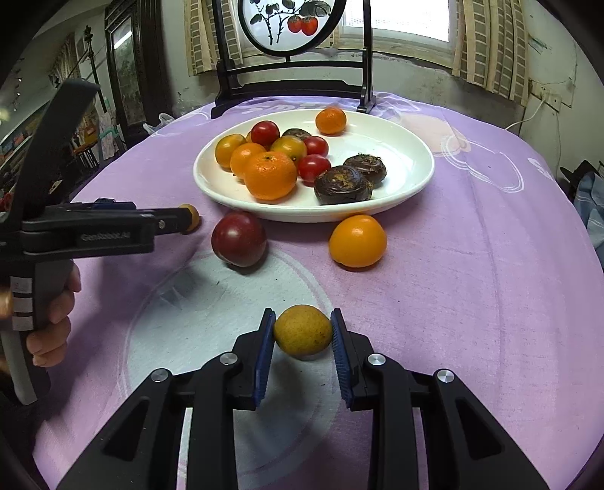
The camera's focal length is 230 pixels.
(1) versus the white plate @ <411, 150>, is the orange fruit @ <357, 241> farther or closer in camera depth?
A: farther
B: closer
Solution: B
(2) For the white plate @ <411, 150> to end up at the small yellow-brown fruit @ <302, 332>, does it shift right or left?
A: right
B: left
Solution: B
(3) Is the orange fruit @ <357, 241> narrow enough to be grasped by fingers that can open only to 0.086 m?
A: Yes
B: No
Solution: A
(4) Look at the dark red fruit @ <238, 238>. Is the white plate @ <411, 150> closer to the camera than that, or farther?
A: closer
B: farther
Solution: B
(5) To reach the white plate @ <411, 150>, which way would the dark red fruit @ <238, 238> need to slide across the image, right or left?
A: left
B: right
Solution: B
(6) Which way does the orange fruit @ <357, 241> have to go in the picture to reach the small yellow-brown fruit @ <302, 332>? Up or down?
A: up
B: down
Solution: B
